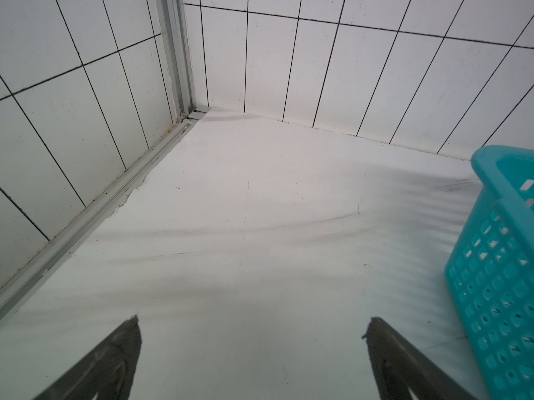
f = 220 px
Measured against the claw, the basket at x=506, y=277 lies right.
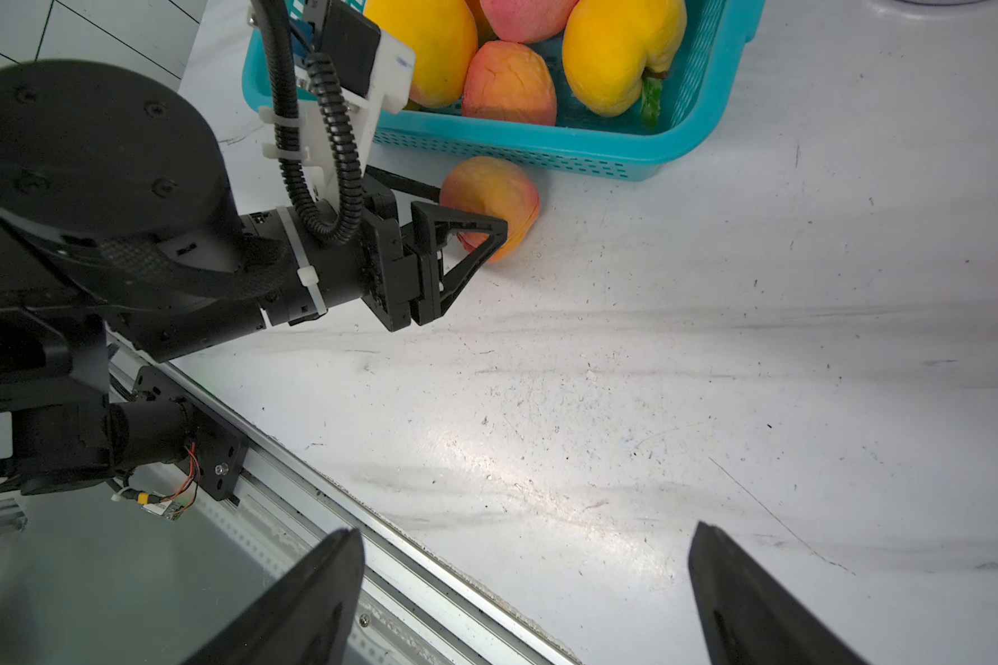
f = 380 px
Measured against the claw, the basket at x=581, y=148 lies right.
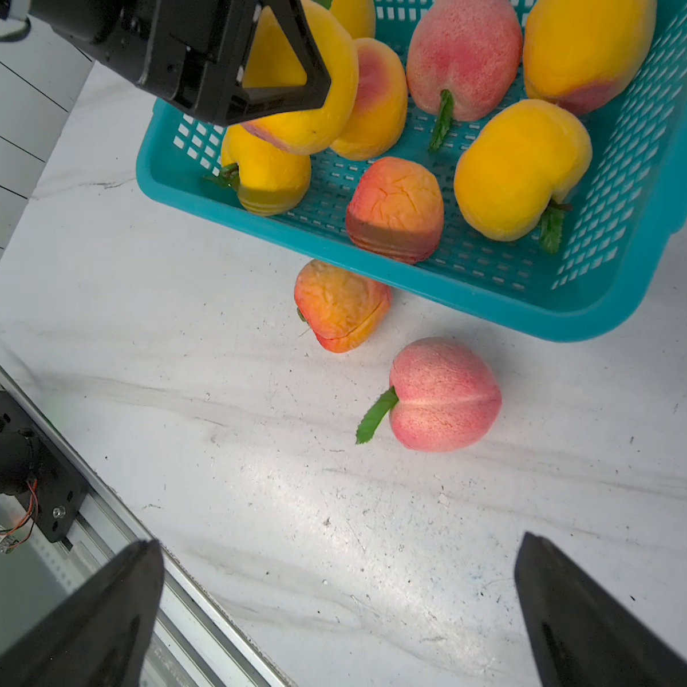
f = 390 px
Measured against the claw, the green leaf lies right.
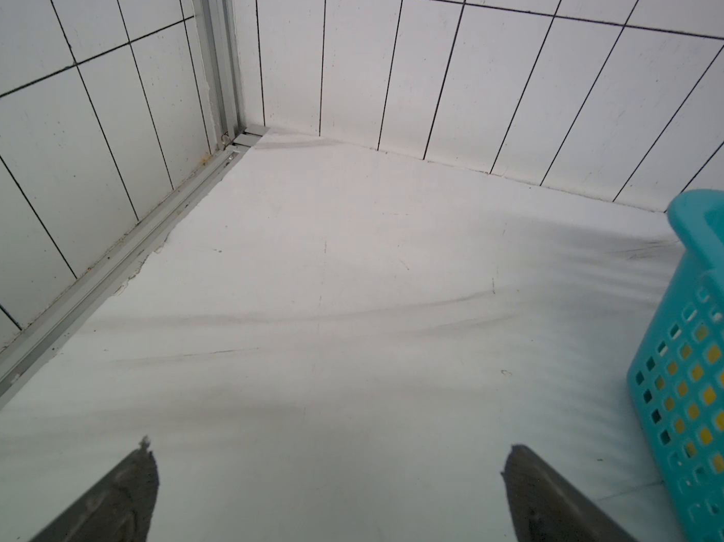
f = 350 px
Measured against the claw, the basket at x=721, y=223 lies right.
